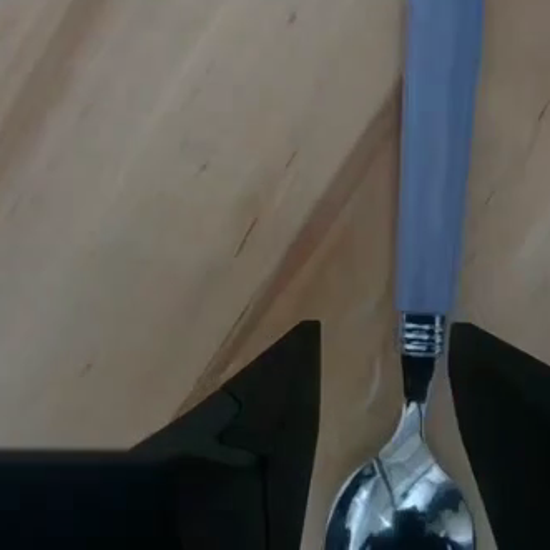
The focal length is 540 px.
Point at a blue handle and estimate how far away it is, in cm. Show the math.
Location: (444, 19)
Endpoints: (402, 130), (471, 135)
Span in the image = √((471 − 402)² + (135 − 130)²) = 69 px
True span ≈ 1.6 cm
Distance = focal length × true span ÷ span in the image = 540 × 1.6 ÷ 69 = 12.5 cm
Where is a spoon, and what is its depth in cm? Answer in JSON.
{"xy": [399, 509], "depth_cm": 12.2}
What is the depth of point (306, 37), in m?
0.13
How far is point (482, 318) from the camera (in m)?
0.13
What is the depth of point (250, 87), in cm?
13.2
